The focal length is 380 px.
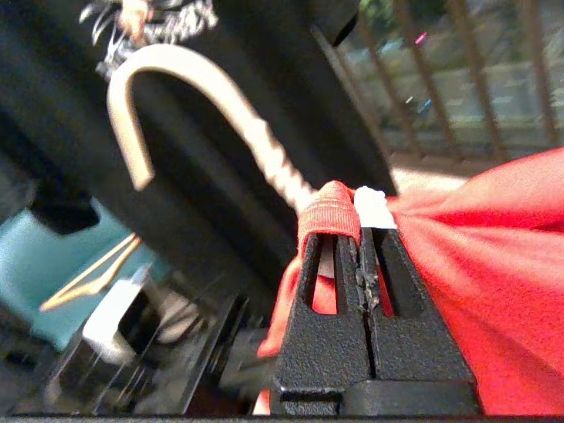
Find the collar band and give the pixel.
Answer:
(328,214)

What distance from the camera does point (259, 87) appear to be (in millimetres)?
539

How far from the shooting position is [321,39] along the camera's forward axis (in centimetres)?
52.3

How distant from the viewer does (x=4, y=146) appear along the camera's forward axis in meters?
0.440

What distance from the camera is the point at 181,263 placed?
563 millimetres

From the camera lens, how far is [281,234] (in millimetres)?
578

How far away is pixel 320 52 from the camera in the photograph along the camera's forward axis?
0.530 metres
